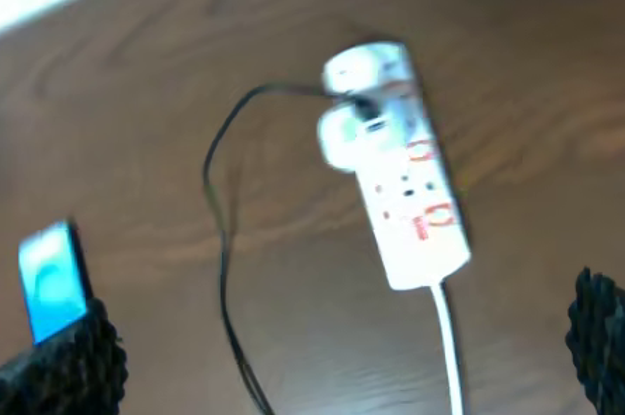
**Fingertips to the socket @ <402, 196>, what's the distance? No need to be exact. Reply in plain English.**
From the end effector fingertips to the socket @ <402, 196> it is 27 cm.

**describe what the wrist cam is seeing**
A white power strip with a plug and a black cable sits on a brown wood-look surface, with a blue-faced object at the left and dark textured gripper fingers at the lower edges.

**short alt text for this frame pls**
Power strip on a brown wooden surface

**What lateral correction lines the TCP up with the white adapter @ <354, 126>? No need to be exact. Reply in plain English.**
To be in line with the white adapter @ <354, 126>, the fingertips should slide 2 cm to the right.

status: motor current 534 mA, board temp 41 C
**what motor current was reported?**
534 mA

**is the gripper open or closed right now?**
It looks open, with the two dark fingers wide apart.

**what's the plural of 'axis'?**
Axes

